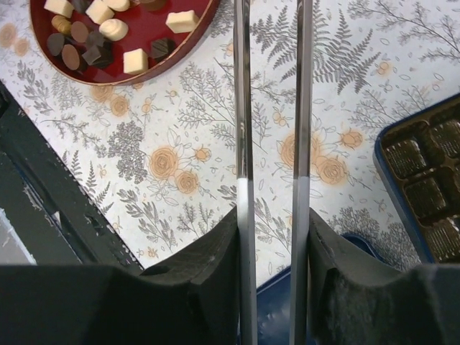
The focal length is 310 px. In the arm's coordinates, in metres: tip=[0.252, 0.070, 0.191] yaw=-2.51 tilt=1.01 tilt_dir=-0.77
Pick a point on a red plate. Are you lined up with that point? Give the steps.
Red plate: pixel (148, 29)
Where the gripper would land if lowered straight down: (321, 213)
Offset right in the image ≈ -0.219 m
Offset up in the image ≈ 0.238 m
Image right, in the arm's axes = (cos(yaw), sin(yaw)) = (cos(-2.51), sin(-2.51)) = (-0.807, -0.590)
Image up, in the arm's axes = (-sin(yaw), cos(yaw)) = (0.590, -0.807)
Move = offset right * image right + offset up * image up = -0.219 * (-0.807, -0.590) + 0.238 * (0.590, -0.807) = (0.317, -0.063) m
Target = tip + move = (0.252, 0.070) + (0.317, -0.063) = (0.569, 0.007) m
Length of the move = sqrt(0.317^2 + (-0.063)^2) = 0.323 m
Lined up (within 0.02 m)? 0.323 >= 0.02, so no
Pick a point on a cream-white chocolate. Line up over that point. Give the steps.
Cream-white chocolate: pixel (182, 21)
Where the gripper would land if lowered straight down: (321, 213)
Offset right in the image ≈ -0.158 m
Offset up in the image ≈ 0.227 m
Image right, in the arm's axes = (cos(yaw), sin(yaw)) = (cos(-2.51), sin(-2.51)) = (-0.807, -0.590)
Image up, in the arm's axes = (-sin(yaw), cos(yaw)) = (0.590, -0.807)
Move = offset right * image right + offset up * image up = -0.158 * (-0.807, -0.590) + 0.227 * (0.590, -0.807) = (0.261, -0.090) m
Target = tip + move = (0.252, 0.070) + (0.261, -0.090) = (0.513, -0.020) m
Length of the move = sqrt(0.261^2 + (-0.090)^2) = 0.276 m
Lined up before the move (within 0.02 m)? 0.276 >= 0.02, so no
